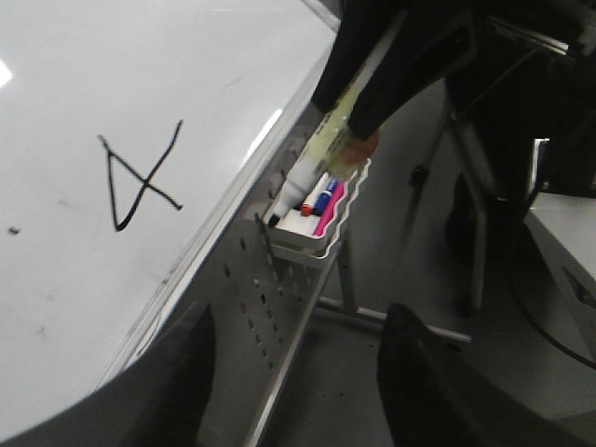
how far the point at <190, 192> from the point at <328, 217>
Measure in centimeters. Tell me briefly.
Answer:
Somewhere around 23.5 centimetres.
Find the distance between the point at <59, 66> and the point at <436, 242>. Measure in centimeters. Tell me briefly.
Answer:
Estimated: 121.7 centimetres.
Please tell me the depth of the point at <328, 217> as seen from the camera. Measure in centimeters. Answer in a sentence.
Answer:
It's 58.8 centimetres away.
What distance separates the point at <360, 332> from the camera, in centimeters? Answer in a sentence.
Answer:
The depth is 124.1 centimetres.
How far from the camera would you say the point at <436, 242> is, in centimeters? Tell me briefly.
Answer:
Close to 140.2 centimetres.
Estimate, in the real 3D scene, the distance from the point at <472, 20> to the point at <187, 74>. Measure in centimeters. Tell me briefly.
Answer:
Straight line: 30.1 centimetres.
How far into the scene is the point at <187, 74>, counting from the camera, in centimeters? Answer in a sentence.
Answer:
I'd estimate 43.9 centimetres.
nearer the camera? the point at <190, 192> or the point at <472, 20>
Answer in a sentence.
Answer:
The point at <472, 20> is nearer the lens.
